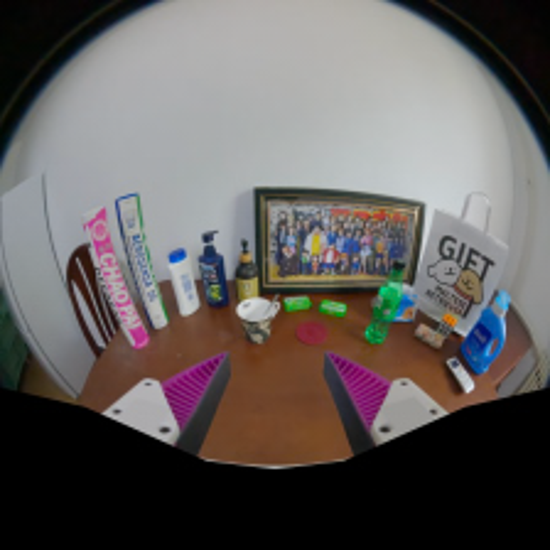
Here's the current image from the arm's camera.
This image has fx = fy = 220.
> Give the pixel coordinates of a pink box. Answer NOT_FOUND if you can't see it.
114,278
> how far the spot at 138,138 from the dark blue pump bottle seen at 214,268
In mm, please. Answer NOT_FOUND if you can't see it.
589
